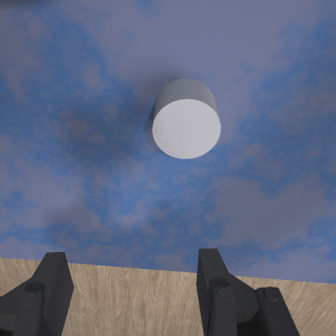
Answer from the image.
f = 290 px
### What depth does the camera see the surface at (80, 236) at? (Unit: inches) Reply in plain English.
From the viewpoint of this photo, the surface at (80, 236) is 9.4in away.

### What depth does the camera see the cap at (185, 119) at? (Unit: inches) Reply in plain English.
From the viewpoint of this photo, the cap at (185, 119) is 5.6in away.

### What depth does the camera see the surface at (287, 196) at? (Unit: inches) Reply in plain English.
From the viewpoint of this photo, the surface at (287, 196) is 8.2in away.

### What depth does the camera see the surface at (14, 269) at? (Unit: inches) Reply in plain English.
From the viewpoint of this photo, the surface at (14, 269) is 53.1in away.

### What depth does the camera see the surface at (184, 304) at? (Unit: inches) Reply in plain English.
From the viewpoint of this photo, the surface at (184, 304) is 58.7in away.

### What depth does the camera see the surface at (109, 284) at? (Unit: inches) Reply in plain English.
From the viewpoint of this photo, the surface at (109, 284) is 55.3in away.

